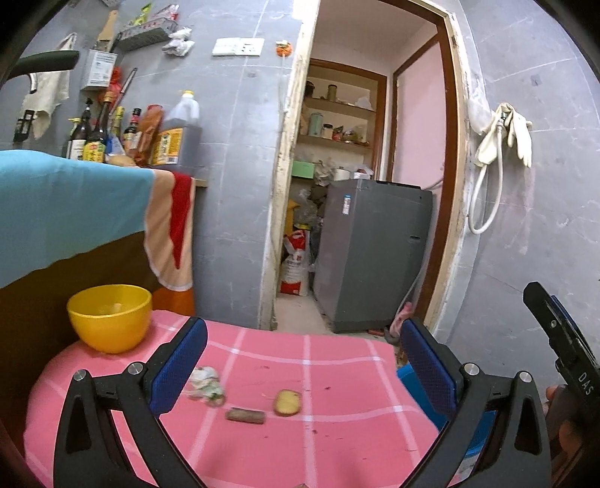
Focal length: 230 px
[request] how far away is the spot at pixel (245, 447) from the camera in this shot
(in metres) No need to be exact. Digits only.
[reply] 0.15
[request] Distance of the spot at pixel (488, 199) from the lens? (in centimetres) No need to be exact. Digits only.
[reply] 70
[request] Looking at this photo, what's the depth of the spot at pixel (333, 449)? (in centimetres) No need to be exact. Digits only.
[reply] 16
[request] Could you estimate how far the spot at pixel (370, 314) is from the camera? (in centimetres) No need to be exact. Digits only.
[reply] 122
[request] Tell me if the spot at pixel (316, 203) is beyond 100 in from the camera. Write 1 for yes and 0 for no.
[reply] 0
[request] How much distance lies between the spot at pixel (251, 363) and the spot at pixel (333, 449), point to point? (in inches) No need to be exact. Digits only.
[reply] 6
